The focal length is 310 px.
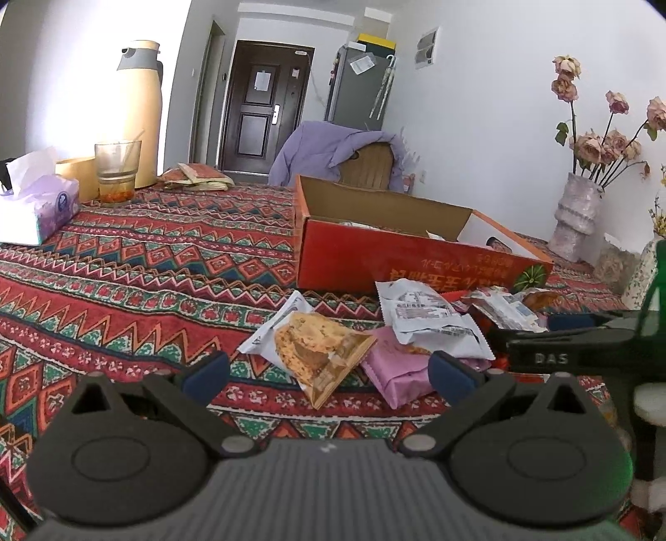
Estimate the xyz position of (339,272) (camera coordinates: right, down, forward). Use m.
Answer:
(0.009, -0.005, 0.288)

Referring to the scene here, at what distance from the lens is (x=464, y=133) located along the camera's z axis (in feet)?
4.75

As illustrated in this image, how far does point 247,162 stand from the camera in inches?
170.35

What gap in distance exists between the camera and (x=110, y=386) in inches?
2.70

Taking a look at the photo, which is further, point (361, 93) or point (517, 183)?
point (361, 93)

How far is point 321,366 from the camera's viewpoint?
178 millimetres

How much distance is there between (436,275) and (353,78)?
9.768ft

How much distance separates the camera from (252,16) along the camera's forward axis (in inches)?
125.44

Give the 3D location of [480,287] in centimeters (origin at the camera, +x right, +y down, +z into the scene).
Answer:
(17.0, 1.2, 32.2)

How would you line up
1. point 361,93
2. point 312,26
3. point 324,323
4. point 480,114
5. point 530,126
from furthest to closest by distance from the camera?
point 312,26 → point 361,93 → point 480,114 → point 530,126 → point 324,323

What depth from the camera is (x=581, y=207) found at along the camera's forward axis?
611mm

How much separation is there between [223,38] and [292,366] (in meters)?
4.33

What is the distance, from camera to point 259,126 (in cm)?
415.7

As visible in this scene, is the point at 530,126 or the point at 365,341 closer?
the point at 365,341

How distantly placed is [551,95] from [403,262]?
1153mm

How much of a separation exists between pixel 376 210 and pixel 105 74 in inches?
115.76

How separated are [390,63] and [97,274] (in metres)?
3.20

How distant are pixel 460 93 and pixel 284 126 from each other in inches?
131.00

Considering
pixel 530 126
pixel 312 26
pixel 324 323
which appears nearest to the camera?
pixel 324 323

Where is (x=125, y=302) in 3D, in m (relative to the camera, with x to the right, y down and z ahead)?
(-0.168, 0.021, 0.217)

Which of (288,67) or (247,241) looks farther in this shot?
(288,67)

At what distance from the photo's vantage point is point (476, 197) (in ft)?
4.43

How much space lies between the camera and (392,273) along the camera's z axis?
0.970 feet
